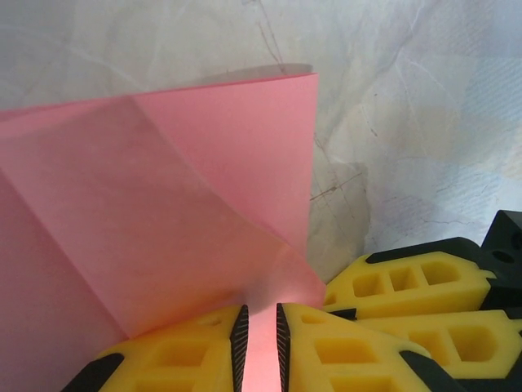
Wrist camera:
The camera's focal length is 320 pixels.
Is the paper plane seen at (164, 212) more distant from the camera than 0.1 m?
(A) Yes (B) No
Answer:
B
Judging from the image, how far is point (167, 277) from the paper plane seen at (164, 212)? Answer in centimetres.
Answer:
1.6 cm.
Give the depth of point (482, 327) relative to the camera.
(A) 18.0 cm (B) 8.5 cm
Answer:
B
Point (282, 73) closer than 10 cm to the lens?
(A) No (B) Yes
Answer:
B
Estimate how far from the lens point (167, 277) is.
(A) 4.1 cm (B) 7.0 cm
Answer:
B
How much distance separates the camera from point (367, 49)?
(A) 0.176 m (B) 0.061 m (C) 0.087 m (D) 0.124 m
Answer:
C
